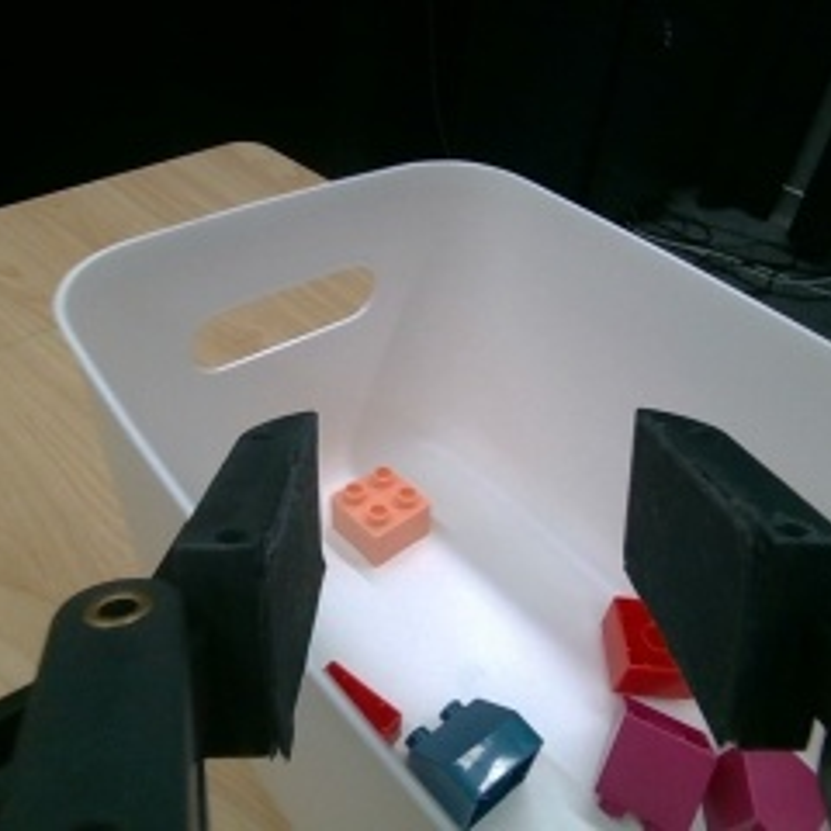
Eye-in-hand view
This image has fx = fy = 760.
The arm sets a ruler down so it separates the red brick located at x=642, y=652 from the salmon brick located at x=379, y=514. Which side of the ruler is the salmon brick located at x=379, y=514 on in the image, left or right?
Left
After a vertical flip (top swapped with bottom), which half of the image would the part of the bin located at x=202, y=244 be in, left or right?
Left
A box must be placed so both the salmon brick located at x=379, y=514 and the red brick located at x=642, y=652 are to its right in the image. Which one should it sit just beside, the red brick located at x=642, y=652 or the salmon brick located at x=379, y=514?
The salmon brick
Pulling the bin located at x=202, y=244 toward the side edge of the photo it's farthest from: left or right?
Right
